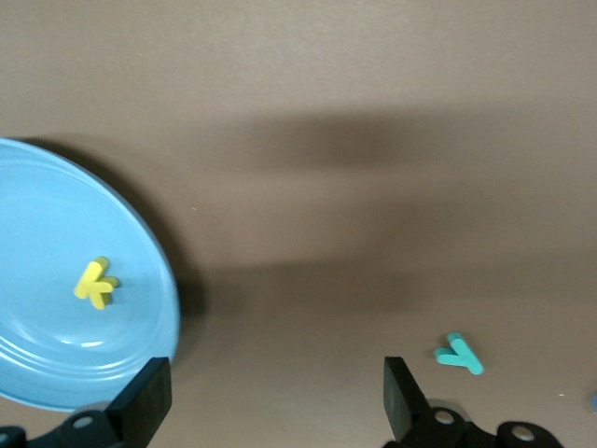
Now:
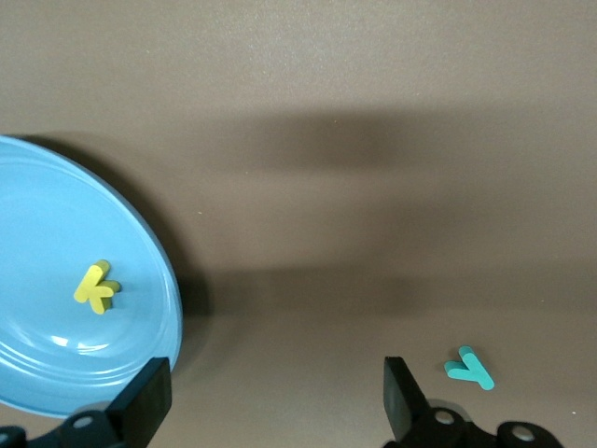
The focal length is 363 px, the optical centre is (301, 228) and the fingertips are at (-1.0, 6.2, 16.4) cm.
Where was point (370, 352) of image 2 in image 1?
[366, 342]
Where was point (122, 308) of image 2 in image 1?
[121, 303]
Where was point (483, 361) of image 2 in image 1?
[472, 346]
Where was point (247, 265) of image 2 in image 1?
[243, 260]
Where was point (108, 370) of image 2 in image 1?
[108, 364]
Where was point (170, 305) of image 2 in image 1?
[167, 301]
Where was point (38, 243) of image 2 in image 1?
[39, 241]
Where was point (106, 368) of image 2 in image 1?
[106, 362]
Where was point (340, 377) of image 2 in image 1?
[336, 367]
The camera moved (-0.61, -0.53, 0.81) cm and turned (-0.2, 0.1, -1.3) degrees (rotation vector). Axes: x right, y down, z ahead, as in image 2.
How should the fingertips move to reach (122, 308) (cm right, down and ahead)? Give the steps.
Same point in image 1: (121, 303)
Lens distortion: small
With the camera's turn undone = (121, 303) rotated by (0.2, -0.1, 1.3) degrees = (119, 298)
Parallax in y = 298 − 308 = -10 px
Pixels from centre = 298 − 228 = 70 px
Depth = (focal length × move down − pixels from centre × move ahead) ÷ parallax = (363 × (-0.53) − 70 × 0.81) ÷ (-10) = (-192.39 − 56.7) ÷ (-10) = -249.09 ÷ (-10) = 24.9 cm
Right of the camera ≈ -12.4 cm
Down from the camera ≈ 5.6 cm
Offset = (right, down, depth) − fingertips = (-12.4, 5.6, 24.9) − (-1.0, 6.2, 16.4) = (-11.4, -0.6, 8.5) cm
Is that point where the fingertips would close? no
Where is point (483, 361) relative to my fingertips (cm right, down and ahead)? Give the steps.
Same point in image 1: (472, 346)
Lens distortion: small
With the camera's turn undone = (472, 346) rotated by (0.2, -0.1, 1.3) degrees = (468, 348)
Parallax in x = 468 − 483 = -15 px
Pixels from centre = 468 − 301 = 167 px
Depth = (focal length × move right − pixels from centre × move ahead) ÷ parallax = (363 × (-0.61) − 167 × 0.81) ÷ (-15) = (-221.43 − 135.27) ÷ (-15) = -356.7 ÷ (-15) = 23.8 cm
Right of the camera ≈ 12.2 cm
Down from the camera ≈ 8.8 cm
Offset = (right, down, depth) − fingertips = (12.2, 8.8, 23.8) − (-1.0, 6.2, 16.4) = (13.2, 2.6, 7.4) cm
Is that point where the fingertips would close? no
